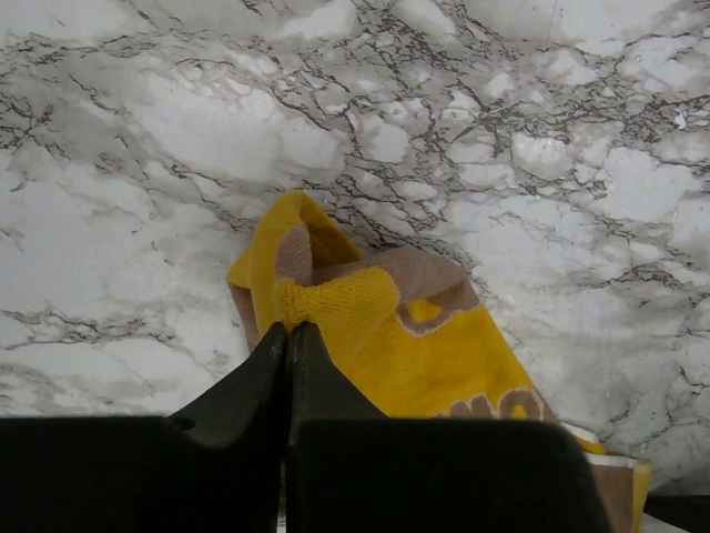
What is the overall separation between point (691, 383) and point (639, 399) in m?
0.04

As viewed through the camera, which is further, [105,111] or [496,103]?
[496,103]

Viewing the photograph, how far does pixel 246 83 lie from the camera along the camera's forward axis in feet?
0.84

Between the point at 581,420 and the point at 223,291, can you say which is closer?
the point at 223,291

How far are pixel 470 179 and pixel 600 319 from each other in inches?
5.14

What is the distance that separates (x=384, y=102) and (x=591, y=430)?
0.872 feet

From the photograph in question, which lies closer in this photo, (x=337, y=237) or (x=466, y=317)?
(x=337, y=237)

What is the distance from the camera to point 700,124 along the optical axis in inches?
11.71

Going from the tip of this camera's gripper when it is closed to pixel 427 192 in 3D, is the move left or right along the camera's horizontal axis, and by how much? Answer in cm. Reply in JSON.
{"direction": "right", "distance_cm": 6.1}

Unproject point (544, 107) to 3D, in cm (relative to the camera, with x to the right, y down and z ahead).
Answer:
(10.6, -9.0, 28.1)

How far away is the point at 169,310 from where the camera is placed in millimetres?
282

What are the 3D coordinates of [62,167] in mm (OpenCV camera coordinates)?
(-161, -55, 252)

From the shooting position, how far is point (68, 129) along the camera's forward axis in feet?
0.81

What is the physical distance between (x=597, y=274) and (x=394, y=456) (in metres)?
0.32

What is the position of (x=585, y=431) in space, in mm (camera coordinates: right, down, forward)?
(160, 115, 348)

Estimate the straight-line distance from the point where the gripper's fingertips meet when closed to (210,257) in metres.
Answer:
0.15

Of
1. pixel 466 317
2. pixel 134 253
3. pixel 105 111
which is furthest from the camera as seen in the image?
pixel 466 317

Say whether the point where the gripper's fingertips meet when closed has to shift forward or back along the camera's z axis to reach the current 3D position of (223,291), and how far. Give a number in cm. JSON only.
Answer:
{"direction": "forward", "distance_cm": 13.6}

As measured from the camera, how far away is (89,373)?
286mm

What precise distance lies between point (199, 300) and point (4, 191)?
123 millimetres

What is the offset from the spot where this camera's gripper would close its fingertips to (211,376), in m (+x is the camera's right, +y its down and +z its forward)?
(-0.072, 0.050, 0.150)

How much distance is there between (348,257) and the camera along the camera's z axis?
27.4 cm

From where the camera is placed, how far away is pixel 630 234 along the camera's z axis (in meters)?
0.31

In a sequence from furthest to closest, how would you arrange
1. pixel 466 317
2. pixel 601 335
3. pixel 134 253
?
1. pixel 601 335
2. pixel 466 317
3. pixel 134 253

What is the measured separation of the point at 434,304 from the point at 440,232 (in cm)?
4.3

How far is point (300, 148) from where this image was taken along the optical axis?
10.55 inches

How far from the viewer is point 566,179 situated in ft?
0.97
